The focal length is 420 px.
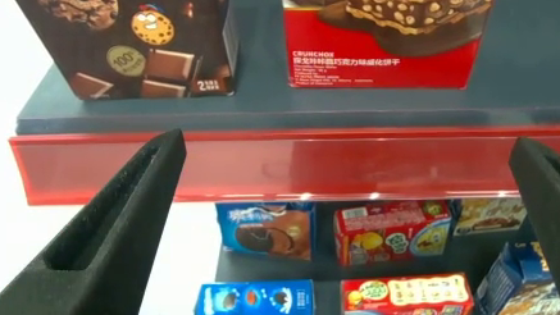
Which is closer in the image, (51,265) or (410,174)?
(51,265)

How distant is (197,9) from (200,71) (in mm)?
34

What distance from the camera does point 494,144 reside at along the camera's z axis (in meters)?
0.198

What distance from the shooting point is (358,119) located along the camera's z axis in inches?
8.14

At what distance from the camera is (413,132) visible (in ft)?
0.651

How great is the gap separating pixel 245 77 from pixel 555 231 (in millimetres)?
169

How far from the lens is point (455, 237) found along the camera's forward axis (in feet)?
1.804

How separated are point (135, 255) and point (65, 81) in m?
0.156

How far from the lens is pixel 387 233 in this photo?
512mm

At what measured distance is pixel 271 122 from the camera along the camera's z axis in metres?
0.212

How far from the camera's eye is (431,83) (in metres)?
0.210

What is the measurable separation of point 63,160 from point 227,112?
87 millimetres

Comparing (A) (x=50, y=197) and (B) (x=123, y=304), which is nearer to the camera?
(B) (x=123, y=304)

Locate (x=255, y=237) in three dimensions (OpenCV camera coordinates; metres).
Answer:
(-0.031, 0.106, 0.554)

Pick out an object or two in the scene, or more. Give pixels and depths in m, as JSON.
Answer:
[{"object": "brown cookie box", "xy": [130, 7], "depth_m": 0.186}, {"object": "red wafer box", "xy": [391, 7], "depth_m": 0.180}]

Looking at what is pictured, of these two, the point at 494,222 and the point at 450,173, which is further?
the point at 494,222

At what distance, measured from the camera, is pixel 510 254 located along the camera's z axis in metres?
0.399

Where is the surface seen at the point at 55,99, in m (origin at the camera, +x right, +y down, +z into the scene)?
(-0.118, -0.031, 0.231)
